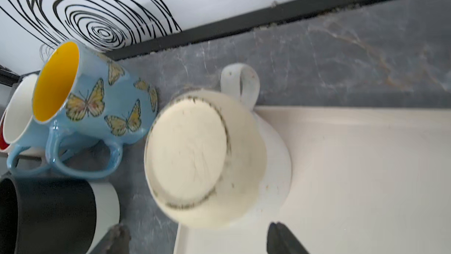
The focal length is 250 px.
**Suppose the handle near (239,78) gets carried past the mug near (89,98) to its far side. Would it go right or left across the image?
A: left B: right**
A

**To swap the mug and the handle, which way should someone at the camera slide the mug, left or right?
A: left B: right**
B

